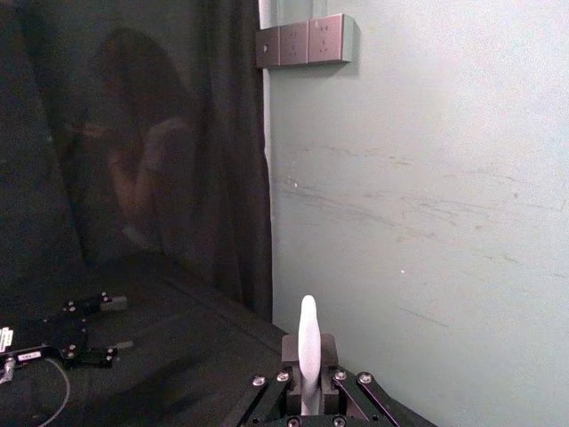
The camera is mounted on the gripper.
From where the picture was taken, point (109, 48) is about 29.8 in away.
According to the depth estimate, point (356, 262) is 33.8 in from the camera.
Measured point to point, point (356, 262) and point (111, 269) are 23.9 in apart.
